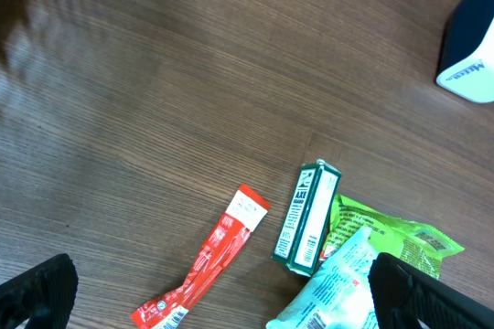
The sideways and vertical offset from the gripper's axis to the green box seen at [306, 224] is 70 mm right and 84 mm down.
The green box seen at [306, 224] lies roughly 173 mm from the fingertips.
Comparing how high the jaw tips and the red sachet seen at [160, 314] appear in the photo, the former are higher.
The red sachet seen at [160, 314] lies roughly 173 mm from the fingertips.
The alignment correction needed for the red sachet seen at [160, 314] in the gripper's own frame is 51 mm left and 139 mm down.
